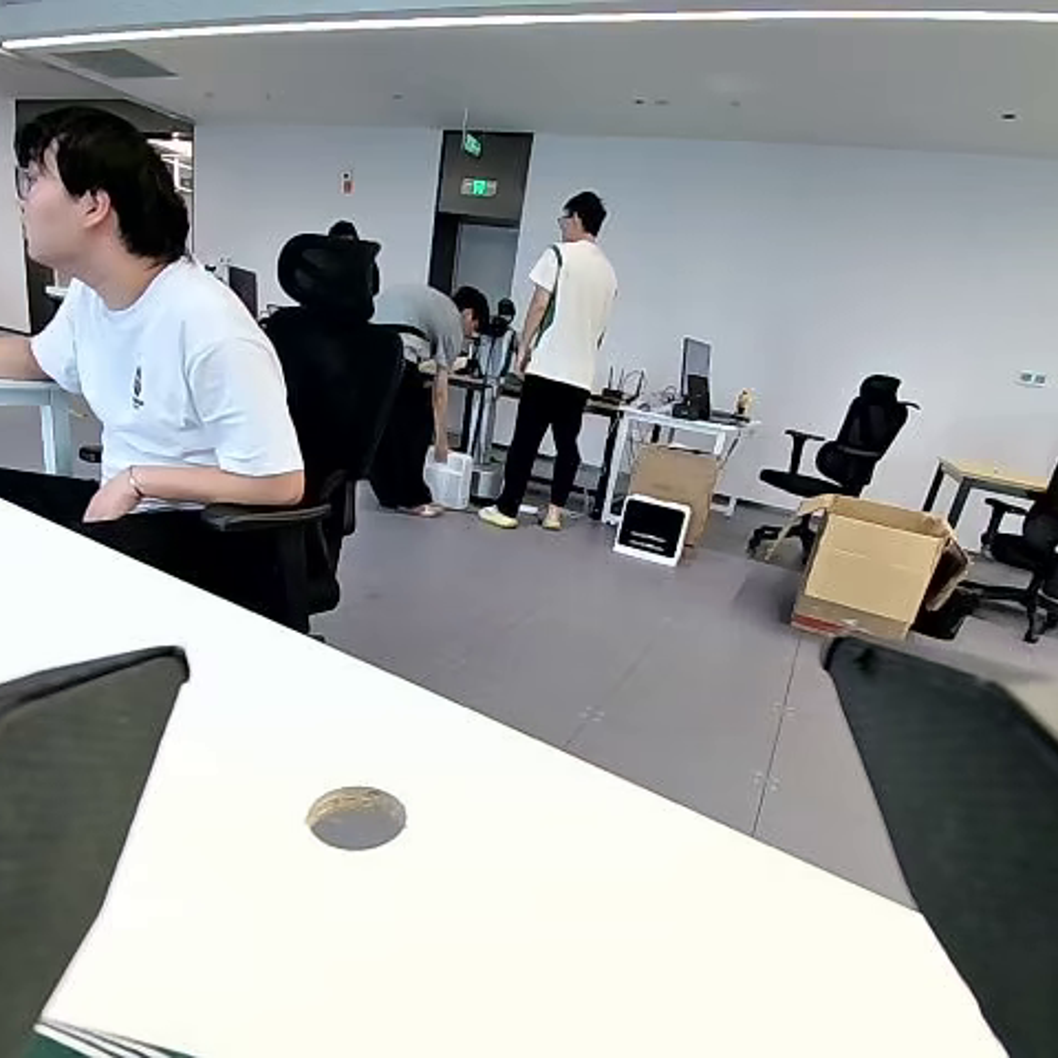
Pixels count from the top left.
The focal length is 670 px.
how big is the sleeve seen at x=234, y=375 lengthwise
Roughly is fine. Approximately 20cm
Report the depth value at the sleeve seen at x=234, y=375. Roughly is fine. Approximately 101cm
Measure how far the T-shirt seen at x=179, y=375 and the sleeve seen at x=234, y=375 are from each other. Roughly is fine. Approximately 9cm
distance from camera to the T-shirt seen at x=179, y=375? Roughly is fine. Approximately 101cm
